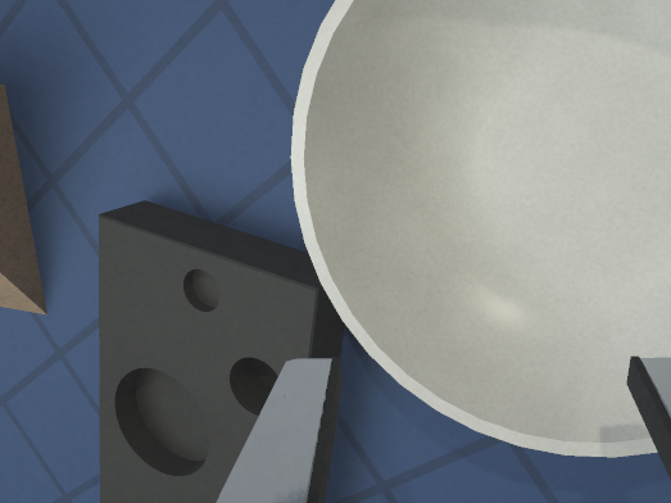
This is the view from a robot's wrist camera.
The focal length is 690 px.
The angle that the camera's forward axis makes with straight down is 34°.
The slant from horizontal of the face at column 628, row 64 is 0°.
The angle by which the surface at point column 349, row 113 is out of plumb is 32°.
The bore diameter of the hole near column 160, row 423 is 1.3 inches.
